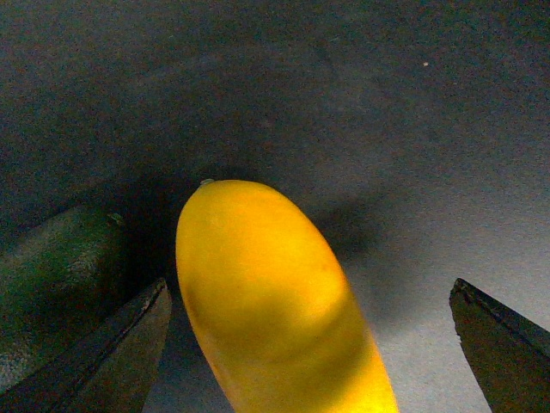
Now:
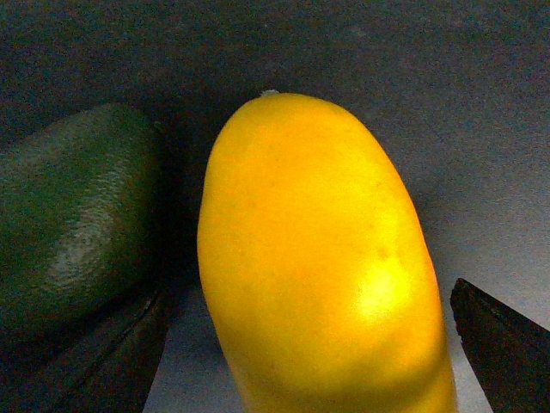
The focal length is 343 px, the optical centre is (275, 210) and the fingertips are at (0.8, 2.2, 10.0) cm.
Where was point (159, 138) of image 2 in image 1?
[117, 226]
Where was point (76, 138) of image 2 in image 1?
[51, 237]
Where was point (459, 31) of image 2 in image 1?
[341, 114]
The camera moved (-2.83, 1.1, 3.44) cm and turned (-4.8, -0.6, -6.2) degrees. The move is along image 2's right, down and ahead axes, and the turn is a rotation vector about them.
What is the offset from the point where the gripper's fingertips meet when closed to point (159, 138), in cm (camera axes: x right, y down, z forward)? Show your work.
In image 1: (117, 226)
Lens distortion: small
Without the rotation = (117, 226) rotated by (4.8, 0.6, 6.2) degrees = (122, 180)
Disparity in y = 180 - 138 = 42 px
Pixels from centre = 180 - 210 = -30 px
Depth = (focal length × move down - pixels from centre × move ahead) / disparity = (343 × 1.1 - (-30) × 3.44) / 42 = (377.3 - (-103.2)) / 42 = 480.5 / 42 = 11.4 cm
Right of the camera = (x - centre x) × depth / focal length = (159 - 275) × 11.4 / 343 = -3.9 cm
Down from the camera = (y - centre y) × depth / focal length = (138 - 210) × 11.4 / 343 = -2.4 cm
From the fingertips = (right, down, depth) - fingertips = (-3.9, -2.4, 11.4) - (0.8, 2.2, 10.0) = (-4.7, -4.6, 1.4) cm
Is that point where the fingertips would close? no
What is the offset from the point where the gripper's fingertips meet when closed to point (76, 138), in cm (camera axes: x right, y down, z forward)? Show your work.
In image 1: (51, 237)
Lens distortion: small
Without the rotation = (51, 237) rotated by (4.8, 0.6, 6.2) degrees = (56, 184)
Disparity in y = 184 - 138 = 46 px
Pixels from centre = 184 - 210 = -26 px
Depth = (focal length × move down - pixels from centre × move ahead) / disparity = (343 × 1.1 - (-26) × 3.44) / 46 = (377.3 - (-89.44)) / 46 = 466.74 / 46 = 10.1 cm
Right of the camera = (x - centre x) × depth / focal length = (76 - 275) × 10.1 / 343 = -5.9 cm
Down from the camera = (y - centre y) × depth / focal length = (138 - 210) × 10.1 / 343 = -2.1 cm
From the fingertips = (right, down, depth) - fingertips = (-5.9, -2.1, 10.1) - (0.8, 2.2, 10.0) = (-6.7, -4.3, 0.1) cm
Is that point where the fingertips would close? no
